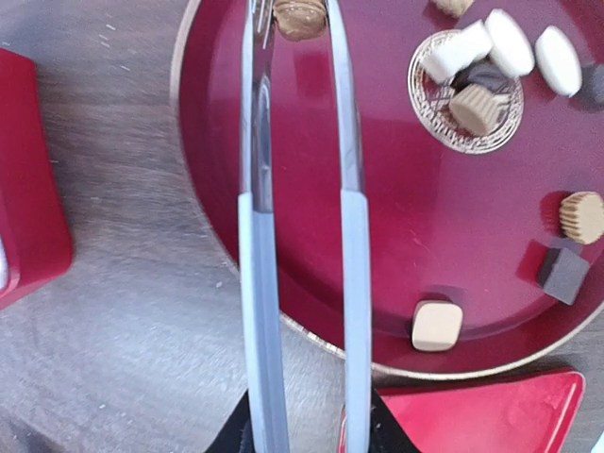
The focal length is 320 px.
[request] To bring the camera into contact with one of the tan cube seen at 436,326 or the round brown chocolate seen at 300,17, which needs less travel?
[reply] the round brown chocolate
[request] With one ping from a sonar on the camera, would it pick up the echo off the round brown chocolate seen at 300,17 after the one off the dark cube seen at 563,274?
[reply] no
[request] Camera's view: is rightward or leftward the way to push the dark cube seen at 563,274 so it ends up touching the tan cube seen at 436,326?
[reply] leftward
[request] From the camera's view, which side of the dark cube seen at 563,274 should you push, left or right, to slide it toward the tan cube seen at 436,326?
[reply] right
